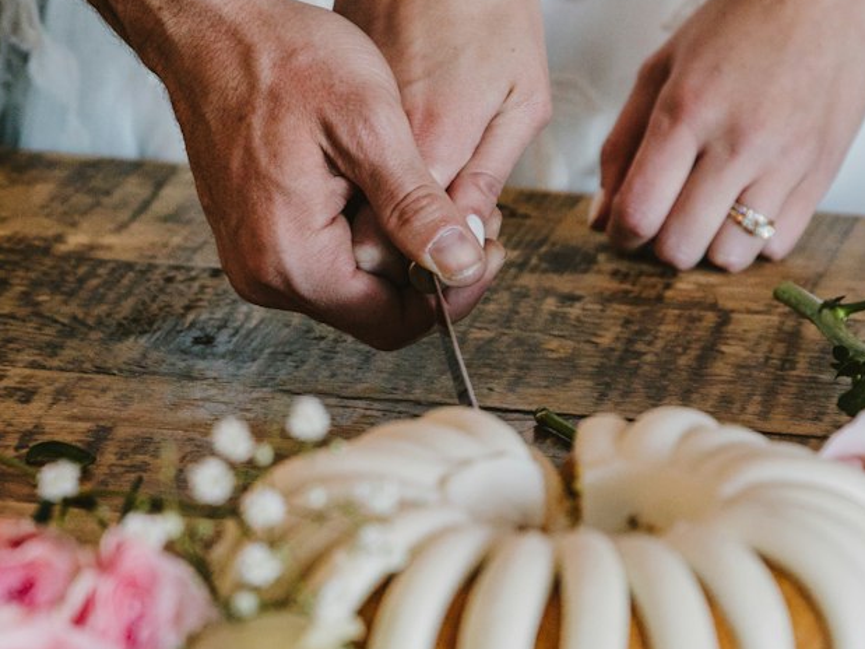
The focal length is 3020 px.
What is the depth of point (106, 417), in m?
1.022
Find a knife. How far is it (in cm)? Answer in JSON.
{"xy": [447, 339], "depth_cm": 101.8}
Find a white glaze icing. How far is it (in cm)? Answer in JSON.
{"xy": [612, 565], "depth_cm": 79.2}
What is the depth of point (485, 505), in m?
0.837
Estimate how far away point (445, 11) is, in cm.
113.4
